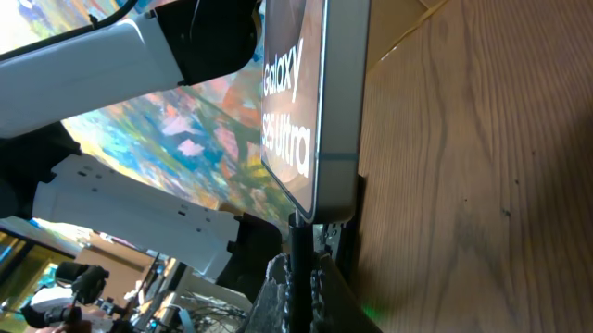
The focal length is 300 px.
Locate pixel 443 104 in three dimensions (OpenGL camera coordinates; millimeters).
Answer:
(214, 86, -428)

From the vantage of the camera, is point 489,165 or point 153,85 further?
point 489,165

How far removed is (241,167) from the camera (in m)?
1.331

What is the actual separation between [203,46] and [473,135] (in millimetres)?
310

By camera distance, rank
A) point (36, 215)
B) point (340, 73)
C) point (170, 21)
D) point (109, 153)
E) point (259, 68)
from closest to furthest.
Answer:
point (340, 73)
point (170, 21)
point (36, 215)
point (259, 68)
point (109, 153)

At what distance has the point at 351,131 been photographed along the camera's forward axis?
0.062 metres

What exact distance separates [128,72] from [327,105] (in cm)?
22.1

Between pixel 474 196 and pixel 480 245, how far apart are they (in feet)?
0.179

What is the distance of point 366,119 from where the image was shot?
0.626 meters

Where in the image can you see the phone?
(306, 111)

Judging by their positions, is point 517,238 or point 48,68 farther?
point 517,238

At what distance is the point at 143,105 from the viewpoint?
117.7 centimetres

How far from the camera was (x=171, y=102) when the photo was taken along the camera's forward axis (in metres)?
1.112

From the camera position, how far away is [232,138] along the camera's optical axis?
3.883ft

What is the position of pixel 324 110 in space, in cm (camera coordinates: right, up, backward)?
(0.6, 1.1, -6.1)

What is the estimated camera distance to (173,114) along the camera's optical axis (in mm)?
1164

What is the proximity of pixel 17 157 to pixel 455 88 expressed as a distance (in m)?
0.512

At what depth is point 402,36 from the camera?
667 mm
